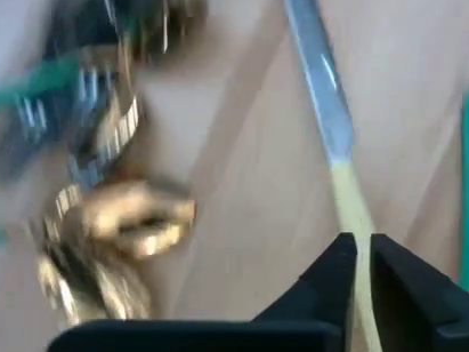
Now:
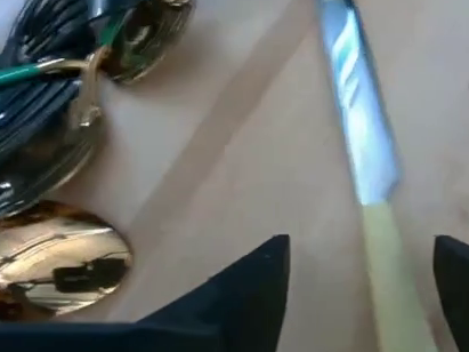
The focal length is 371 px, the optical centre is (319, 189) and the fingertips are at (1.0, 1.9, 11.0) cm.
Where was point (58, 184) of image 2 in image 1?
[127, 154]
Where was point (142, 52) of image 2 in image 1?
[160, 40]
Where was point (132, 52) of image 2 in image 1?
[153, 41]
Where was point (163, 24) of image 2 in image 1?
[172, 16]
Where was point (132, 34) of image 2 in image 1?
[150, 26]
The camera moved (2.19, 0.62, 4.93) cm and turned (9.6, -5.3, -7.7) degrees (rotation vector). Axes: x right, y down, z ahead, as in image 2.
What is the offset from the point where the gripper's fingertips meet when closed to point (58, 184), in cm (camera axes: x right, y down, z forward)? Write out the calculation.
Match in image 1: (127, 154)
Lens distortion: small
Corrected for the turn = (127, 154) rotated by (-9.6, 5.3, 7.7) degrees = (172, 194)
Shift in x = 172 - 58 = 114 px
Pixels from centre = 172 - 319 = -147 px
Depth = (focal length * move right - pixels from centre * move ahead) / shift = (371 * 2.19 - (-147) * 4.93) / 114 = (812.49 - (-724.71)) / 114 = 1537.2 / 114 = 13.5 cm
Right of the camera = (x - centre x) * depth / focal length = (58 - 319) * 13.5 / 371 = -9.5 cm
Down from the camera = (y - centre y) * depth / focal length = (184 - 189) * 13.5 / 371 = -0.2 cm
Offset = (right, down, depth) - fingertips = (-9.5, -0.2, 13.5) - (1.0, 1.9, 11.0) = (-10.5, -2.1, 2.5) cm
Would closing now pinch that exact spot? no
